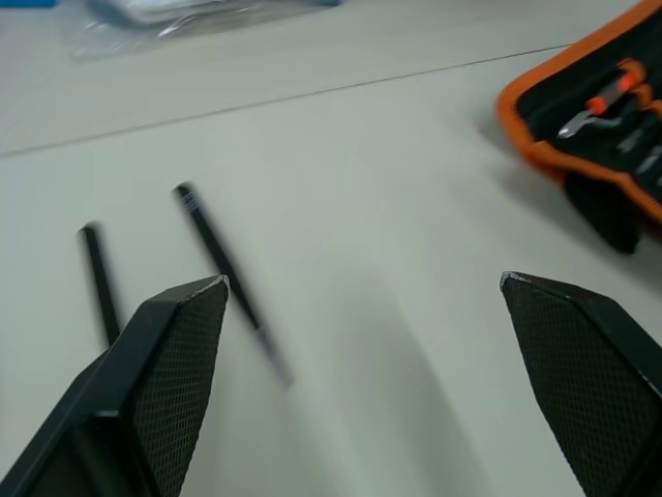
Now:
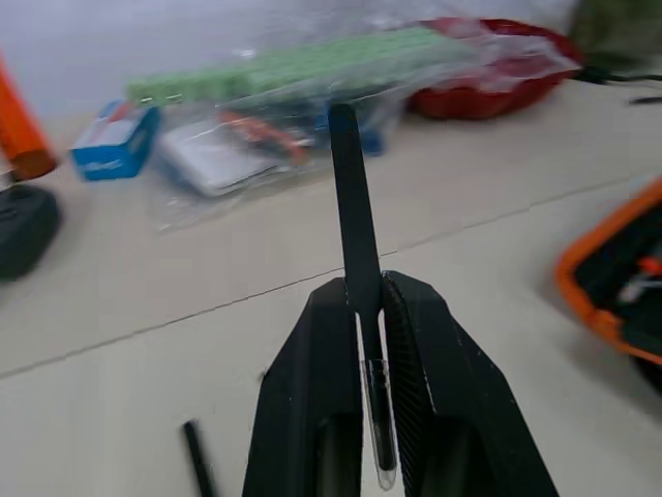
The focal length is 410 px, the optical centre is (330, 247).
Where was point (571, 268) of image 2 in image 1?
[515, 99]
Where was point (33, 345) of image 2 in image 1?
out of view
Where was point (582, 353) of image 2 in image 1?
[514, 183]
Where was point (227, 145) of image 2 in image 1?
out of view
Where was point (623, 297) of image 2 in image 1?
[563, 133]
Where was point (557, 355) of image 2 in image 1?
[488, 184]
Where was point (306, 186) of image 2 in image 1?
[249, 28]
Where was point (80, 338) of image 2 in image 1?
out of view
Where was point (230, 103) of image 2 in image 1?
out of view
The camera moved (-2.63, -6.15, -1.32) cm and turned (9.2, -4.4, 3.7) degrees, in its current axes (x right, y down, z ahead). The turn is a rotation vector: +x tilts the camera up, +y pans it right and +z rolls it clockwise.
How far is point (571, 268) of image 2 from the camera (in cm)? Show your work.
Match in image 1: (515, 99)
Lens distortion: small
Without the rotation = (515, 99) rotated by (-9.2, 4.4, -3.7) degrees = (537, 154)
Disparity in y = 154 - 268 = -114 px
Pixels from centre = 154 - 247 = -93 px
Depth = (focal length * move down - pixels from centre * move ahead) / disparity = (410 * (-6.15) - (-93) * (-1.32)) / (-114) = (-2521.5 - 122.76) / (-114) = -2644.26 / (-114) = 23.2 cm
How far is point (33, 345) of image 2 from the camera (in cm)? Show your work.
Match in image 1: out of view, so can't triangulate
Depth: about 25.8 cm
